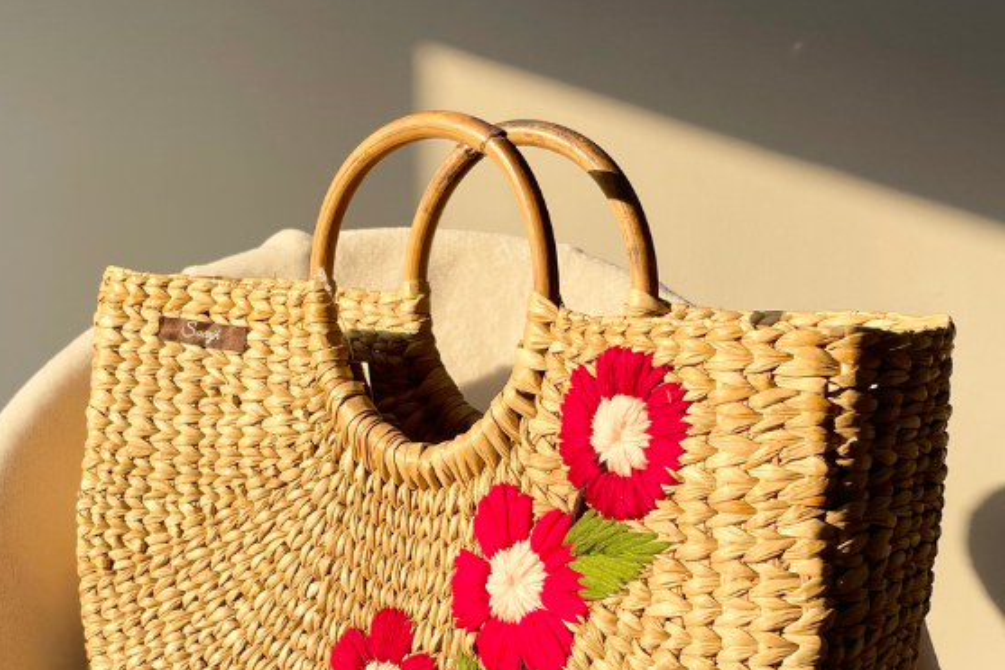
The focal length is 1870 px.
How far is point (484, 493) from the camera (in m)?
0.993
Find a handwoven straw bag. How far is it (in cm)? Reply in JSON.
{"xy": [498, 604], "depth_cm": 97.2}
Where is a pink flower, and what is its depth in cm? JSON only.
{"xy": [518, 587], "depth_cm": 95.9}
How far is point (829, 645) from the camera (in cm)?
85.1
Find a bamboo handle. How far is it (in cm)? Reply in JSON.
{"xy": [576, 156], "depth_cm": 103.6}
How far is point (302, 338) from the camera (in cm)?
114.3
